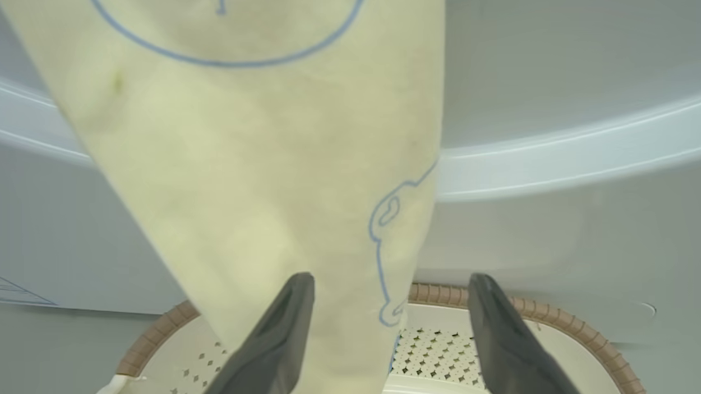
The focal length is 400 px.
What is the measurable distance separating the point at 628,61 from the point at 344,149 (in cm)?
9.5

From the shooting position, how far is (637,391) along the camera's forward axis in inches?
7.95

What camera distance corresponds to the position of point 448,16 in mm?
118

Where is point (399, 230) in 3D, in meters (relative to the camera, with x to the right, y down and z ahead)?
(0.016, 0.012, 0.132)

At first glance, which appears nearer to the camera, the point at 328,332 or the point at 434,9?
the point at 434,9

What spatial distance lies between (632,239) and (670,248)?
24 mm

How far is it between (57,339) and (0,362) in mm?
48

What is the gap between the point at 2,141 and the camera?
15.7cm

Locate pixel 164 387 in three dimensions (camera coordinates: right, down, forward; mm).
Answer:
(-111, 115, 242)

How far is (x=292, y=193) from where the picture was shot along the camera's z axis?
121 mm

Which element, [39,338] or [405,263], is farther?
[39,338]

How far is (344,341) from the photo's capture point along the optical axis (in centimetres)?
15.3

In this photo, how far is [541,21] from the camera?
0.380 feet

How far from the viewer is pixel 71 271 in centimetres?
26.9

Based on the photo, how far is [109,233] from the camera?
21.7 centimetres

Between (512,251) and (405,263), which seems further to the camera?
(512,251)
